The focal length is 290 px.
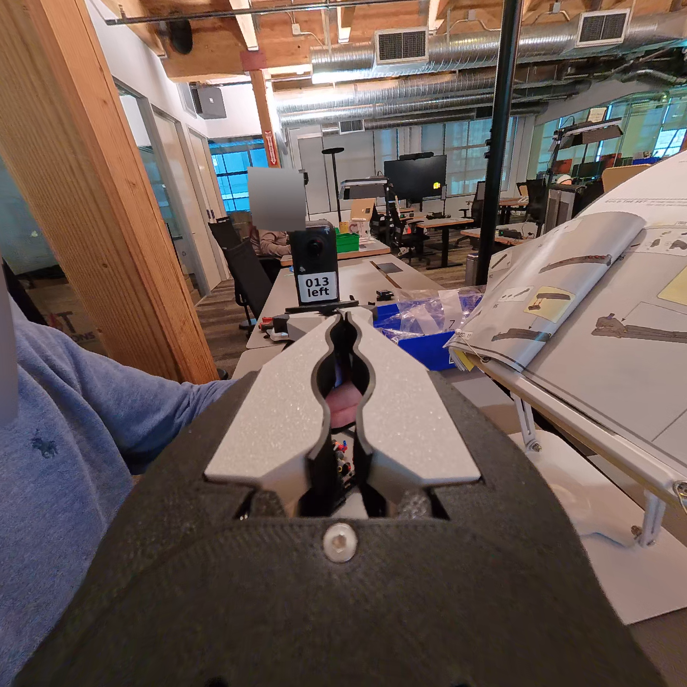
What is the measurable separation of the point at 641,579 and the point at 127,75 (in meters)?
5.025

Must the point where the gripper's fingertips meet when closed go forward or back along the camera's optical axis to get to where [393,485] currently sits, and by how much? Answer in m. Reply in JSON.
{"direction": "back", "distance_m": 0.083}

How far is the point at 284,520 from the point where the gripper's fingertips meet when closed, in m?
0.111

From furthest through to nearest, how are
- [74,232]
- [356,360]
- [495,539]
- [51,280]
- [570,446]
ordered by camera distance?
1. [51,280]
2. [74,232]
3. [570,446]
4. [356,360]
5. [495,539]

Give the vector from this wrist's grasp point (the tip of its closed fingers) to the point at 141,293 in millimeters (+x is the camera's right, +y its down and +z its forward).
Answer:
(-467, -101, 513)

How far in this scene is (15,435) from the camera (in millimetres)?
259

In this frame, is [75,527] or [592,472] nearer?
[75,527]

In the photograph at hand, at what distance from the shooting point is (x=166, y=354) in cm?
73.6

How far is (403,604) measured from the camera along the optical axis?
4.3 cm

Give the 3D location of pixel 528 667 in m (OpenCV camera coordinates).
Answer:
(0.024, 0.042, 0.038)

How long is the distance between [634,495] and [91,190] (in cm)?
101.9

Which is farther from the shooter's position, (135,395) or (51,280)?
(51,280)

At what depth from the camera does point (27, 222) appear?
2.128 m

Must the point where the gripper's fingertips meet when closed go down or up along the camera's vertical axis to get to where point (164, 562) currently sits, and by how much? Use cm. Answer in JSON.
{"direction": "down", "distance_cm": 5.0}

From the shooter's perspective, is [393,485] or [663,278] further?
[663,278]

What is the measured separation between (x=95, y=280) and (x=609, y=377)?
0.894 m

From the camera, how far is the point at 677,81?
4.753m

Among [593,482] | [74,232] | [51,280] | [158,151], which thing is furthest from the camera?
[158,151]

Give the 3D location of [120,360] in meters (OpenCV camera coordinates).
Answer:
(-0.564, 0.044, 0.729)

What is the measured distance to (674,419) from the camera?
0.712 feet

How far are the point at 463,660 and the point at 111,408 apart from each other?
0.454m

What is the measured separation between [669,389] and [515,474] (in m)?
0.270

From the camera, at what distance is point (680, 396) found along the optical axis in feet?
0.720

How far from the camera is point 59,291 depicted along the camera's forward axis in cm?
238.7

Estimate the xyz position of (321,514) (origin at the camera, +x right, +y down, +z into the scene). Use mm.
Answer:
(-28, 223, 376)

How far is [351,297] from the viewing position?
1143 millimetres
